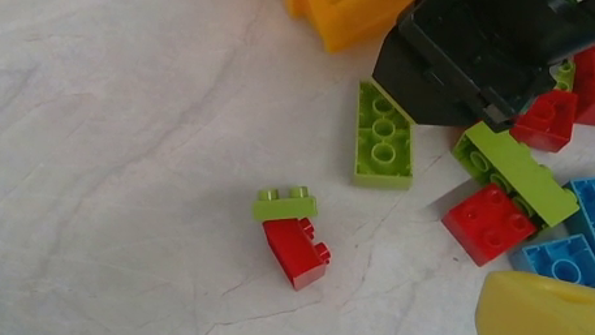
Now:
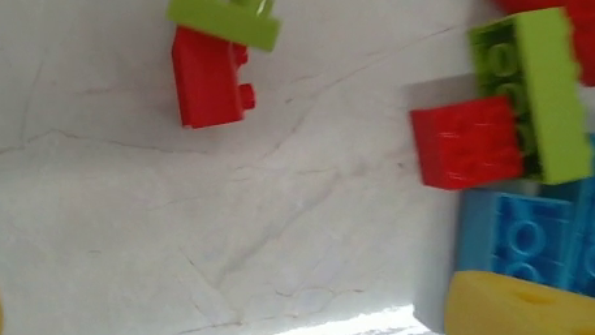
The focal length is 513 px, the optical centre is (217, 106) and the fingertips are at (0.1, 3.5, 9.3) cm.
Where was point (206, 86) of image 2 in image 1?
[294, 252]
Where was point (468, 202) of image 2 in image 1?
[515, 265]
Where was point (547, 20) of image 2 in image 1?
[483, 129]
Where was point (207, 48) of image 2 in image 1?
[285, 229]
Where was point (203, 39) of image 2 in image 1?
[280, 225]
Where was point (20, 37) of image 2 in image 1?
[177, 272]
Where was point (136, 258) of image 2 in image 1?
out of view
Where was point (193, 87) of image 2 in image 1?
[287, 257]
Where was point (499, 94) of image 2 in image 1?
[491, 183]
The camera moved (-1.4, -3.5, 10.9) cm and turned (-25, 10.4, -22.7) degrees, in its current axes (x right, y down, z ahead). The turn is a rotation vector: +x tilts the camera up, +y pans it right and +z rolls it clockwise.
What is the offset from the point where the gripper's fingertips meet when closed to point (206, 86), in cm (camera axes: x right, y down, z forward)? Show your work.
In image 1: (294, 252)
Lens distortion: small
Corrected for the turn = (294, 252) rotated by (25, -10.4, 22.7) degrees = (184, 28)
Disparity in y = 28 - 86 = -58 px
Pixels from centre = 28 - 106 = -78 px
Depth = (focal length × move down - pixels from centre × move ahead) / disparity = (513 × (-3.5) - (-78) × 10.9) / (-58) = (-1795.5 - (-850.2)) / (-58) = -945.3 / (-58) = 16.3 cm
Right of the camera = (x - centre x) × depth / focal length = (206 - 217) × 16.3 / 513 = -0.3 cm
Down from the camera = (y - centre y) × depth / focal length = (86 - 106) × 16.3 / 513 = -0.6 cm
Offset = (right, down, depth) - fingertips = (-0.3, -0.6, 16.3) - (0.1, 3.5, 9.3) = (-0.4, -4.1, 7.0) cm
Would the fingertips close on that exact spot? no
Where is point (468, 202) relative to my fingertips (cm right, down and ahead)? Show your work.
In image 1: (515, 265)
Lens distortion: small
Corrected for the turn = (515, 265) rotated by (25, -10.4, 22.7) degrees = (356, 109)
Disparity in x = 356 - 468 = -112 px
Pixels from centre = 356 - 217 = 139 px
Depth = (focal length × move right - pixels from centre × move ahead) / disparity = (513 × (-1.4) - 139 × 10.9) / (-112) = (-718.2 - 1515.1) / (-112) = -2233.3 / (-112) = 19.9 cm
Right of the camera = (x - centre x) × depth / focal length = (468 - 217) × 19.9 / 513 = 9.7 cm
Down from the camera = (y - centre y) × depth / focal length = (202 - 106) × 19.9 / 513 = 3.7 cm
Offset = (right, down, depth) - fingertips = (9.7, 3.7, 19.9) - (0.1, 3.5, 9.3) = (9.6, 0.2, 10.6) cm
Would the fingertips close on that exact spot? no
